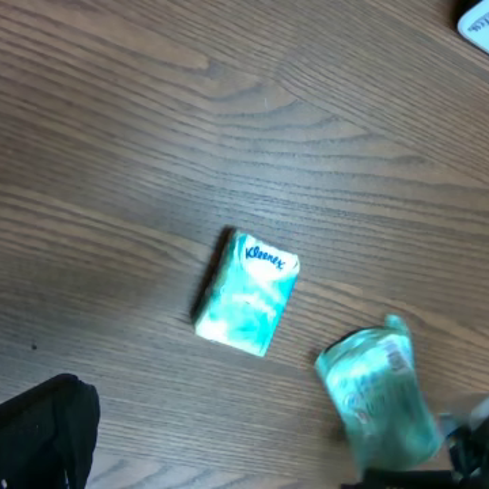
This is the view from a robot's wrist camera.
Which half, bottom or top, does the packet near column 366, row 367 occupy after the frame is given a three-quarter turn anticlockwise?
bottom
Cutting the print down the middle and keeping only the right piece, would you still have most of the packet near column 366, row 367?
yes
